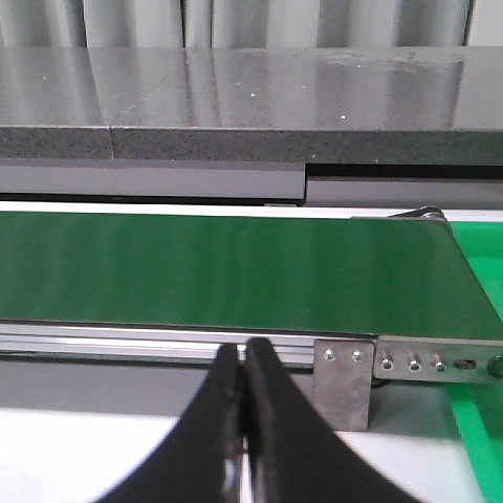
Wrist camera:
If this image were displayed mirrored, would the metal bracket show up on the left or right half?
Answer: left
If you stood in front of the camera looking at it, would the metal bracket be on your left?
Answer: yes
